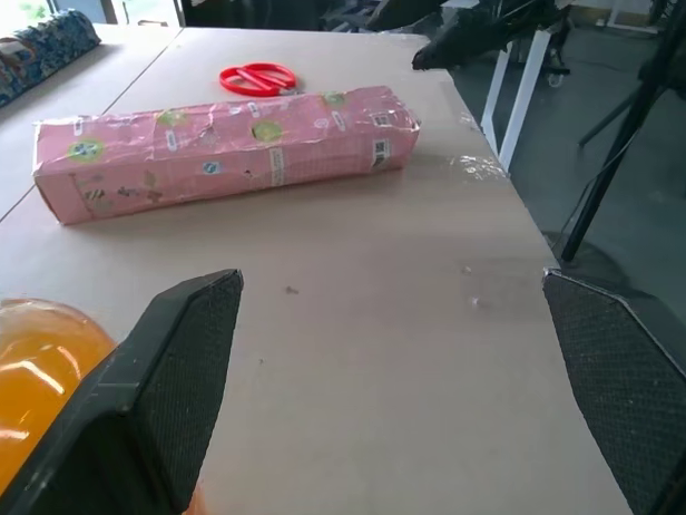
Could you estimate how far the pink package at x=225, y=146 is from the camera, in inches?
About 11.4 in

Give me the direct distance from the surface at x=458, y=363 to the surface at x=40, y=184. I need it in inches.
About 10.3 in

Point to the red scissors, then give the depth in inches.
x=258, y=77, 18.7 in

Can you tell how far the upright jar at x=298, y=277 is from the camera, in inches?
No upright jar in this image

